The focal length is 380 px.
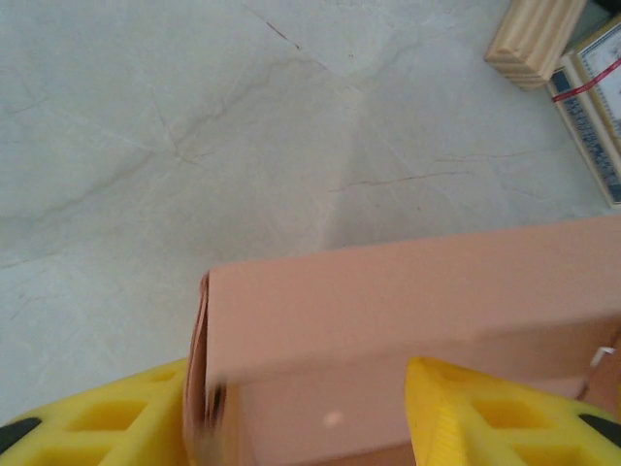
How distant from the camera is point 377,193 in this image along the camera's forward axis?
0.577 ft

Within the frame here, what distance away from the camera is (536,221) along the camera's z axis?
0.20 metres

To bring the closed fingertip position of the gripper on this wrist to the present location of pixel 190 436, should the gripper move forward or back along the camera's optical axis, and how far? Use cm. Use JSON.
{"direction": "back", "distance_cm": 2.0}

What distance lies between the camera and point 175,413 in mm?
69

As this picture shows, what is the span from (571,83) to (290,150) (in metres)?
0.14

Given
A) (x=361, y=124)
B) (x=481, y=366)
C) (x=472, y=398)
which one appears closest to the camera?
(x=472, y=398)

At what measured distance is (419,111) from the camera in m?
0.18

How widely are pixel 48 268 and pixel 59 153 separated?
44 mm

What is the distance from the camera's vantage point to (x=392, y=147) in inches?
6.98

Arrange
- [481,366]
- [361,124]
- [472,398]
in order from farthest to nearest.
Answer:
1. [361,124]
2. [481,366]
3. [472,398]

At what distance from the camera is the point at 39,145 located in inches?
5.65

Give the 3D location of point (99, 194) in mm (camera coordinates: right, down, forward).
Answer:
(-81, -16, 149)

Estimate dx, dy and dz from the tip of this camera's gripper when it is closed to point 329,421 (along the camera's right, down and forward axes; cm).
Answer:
(0.8, 3.3, 4.4)

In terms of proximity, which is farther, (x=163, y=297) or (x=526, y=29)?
(x=526, y=29)

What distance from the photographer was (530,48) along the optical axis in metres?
0.18

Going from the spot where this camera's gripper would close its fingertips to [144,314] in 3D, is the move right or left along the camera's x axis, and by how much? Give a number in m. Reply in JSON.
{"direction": "left", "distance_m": 0.066}

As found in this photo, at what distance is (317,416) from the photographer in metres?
0.13

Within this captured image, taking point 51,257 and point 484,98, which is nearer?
point 51,257

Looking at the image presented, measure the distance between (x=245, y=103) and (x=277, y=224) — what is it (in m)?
0.05

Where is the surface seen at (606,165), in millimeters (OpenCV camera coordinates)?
(157, -36, 196)

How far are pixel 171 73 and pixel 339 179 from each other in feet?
0.27

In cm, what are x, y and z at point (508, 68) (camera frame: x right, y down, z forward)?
(10.0, -8.1, 18.5)

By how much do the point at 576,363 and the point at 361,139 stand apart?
12.6 centimetres

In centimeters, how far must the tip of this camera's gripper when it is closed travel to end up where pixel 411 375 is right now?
2.5

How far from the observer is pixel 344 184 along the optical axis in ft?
0.56

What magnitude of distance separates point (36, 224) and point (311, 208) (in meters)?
0.11

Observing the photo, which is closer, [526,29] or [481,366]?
[481,366]
